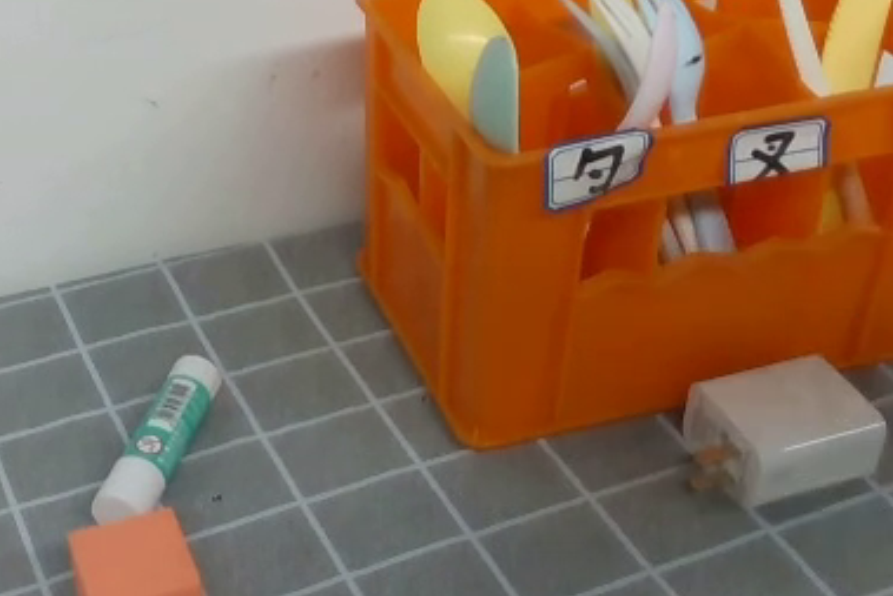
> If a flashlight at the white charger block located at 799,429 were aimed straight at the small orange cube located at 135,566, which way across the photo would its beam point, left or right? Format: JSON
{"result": "left"}
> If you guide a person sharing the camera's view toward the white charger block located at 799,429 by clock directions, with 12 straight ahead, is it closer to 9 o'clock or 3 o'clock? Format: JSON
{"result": "3 o'clock"}
